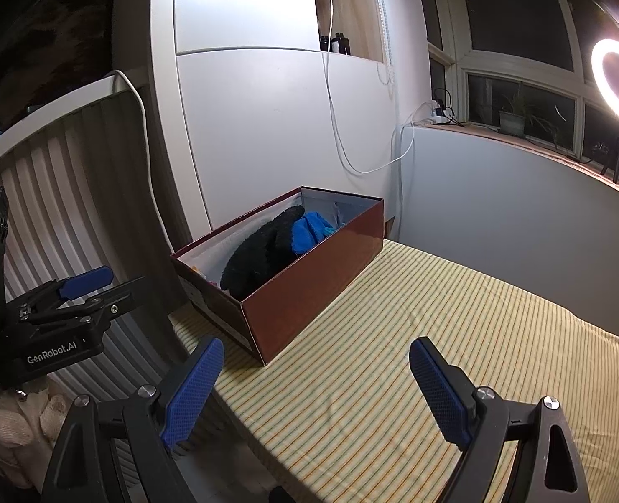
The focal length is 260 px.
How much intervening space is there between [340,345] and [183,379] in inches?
9.48

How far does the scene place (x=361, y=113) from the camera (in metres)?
0.570

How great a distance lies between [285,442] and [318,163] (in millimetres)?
504

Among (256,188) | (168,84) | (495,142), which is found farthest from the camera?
(495,142)

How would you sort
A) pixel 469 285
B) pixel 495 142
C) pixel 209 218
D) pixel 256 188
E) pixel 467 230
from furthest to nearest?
1. pixel 467 230
2. pixel 495 142
3. pixel 256 188
4. pixel 209 218
5. pixel 469 285

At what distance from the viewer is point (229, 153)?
0.389 meters

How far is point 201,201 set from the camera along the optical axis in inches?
14.90

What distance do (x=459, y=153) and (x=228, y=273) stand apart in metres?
0.661

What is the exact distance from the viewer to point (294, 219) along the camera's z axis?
38.4cm

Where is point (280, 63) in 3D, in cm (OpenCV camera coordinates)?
(-5.4, -34.6, 37.9)

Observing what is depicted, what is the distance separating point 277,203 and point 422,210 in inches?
20.07

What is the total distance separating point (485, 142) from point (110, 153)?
0.849 m

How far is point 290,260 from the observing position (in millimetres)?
341

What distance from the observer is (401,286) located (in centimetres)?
36.6

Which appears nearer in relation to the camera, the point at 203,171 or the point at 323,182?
the point at 203,171

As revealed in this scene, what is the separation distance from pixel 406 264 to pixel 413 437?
287 millimetres

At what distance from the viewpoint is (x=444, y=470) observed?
0.140m

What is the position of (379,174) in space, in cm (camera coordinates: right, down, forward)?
(20.2, -22.6, 70.8)

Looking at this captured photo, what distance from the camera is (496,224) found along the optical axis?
589 mm

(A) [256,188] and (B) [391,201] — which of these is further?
(B) [391,201]

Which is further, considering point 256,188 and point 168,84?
point 256,188

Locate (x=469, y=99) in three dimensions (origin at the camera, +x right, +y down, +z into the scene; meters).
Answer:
(0.844, -0.831, 1.000)

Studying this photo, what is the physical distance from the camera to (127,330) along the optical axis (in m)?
0.447
